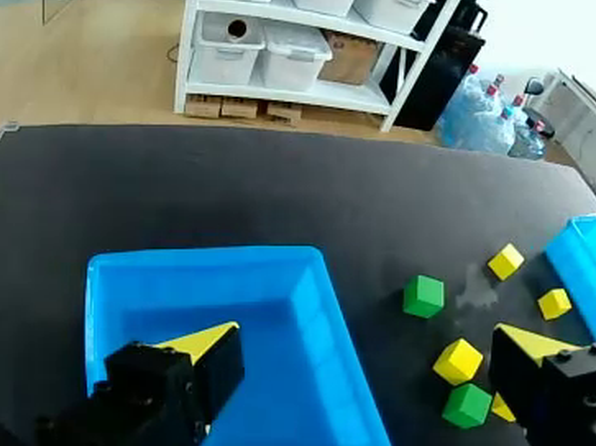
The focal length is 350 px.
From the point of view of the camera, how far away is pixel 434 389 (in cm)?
27.6

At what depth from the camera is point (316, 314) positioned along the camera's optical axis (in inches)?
10.02

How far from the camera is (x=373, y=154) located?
0.468 metres

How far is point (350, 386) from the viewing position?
20.9 centimetres

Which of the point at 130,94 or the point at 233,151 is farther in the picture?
the point at 130,94

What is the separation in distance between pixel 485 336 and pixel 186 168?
1.237 feet

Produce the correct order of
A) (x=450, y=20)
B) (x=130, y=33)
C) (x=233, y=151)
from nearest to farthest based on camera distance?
(x=233, y=151)
(x=450, y=20)
(x=130, y=33)

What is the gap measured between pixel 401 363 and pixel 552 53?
2938mm

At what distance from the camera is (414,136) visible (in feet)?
6.134

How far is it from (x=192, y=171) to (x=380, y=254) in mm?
224

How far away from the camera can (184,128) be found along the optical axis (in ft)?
1.333

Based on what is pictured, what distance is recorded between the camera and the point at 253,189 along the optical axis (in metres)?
0.376

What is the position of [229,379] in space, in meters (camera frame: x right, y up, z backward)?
(-0.024, -0.050, -0.103)

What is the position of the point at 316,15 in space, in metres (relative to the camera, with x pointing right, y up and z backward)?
(0.041, 0.851, -1.243)

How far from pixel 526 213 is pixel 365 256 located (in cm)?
34.0

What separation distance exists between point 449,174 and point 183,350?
49.2 cm

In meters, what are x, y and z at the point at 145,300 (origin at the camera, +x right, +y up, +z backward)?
(-0.124, -0.062, -0.253)

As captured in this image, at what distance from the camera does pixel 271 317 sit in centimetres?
28.7

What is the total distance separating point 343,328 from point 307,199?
0.622 feet

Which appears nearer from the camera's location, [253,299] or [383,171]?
[253,299]

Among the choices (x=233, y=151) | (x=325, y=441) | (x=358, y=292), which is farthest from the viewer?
(x=233, y=151)

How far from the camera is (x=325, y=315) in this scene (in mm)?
239

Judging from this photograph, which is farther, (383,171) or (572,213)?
(572,213)
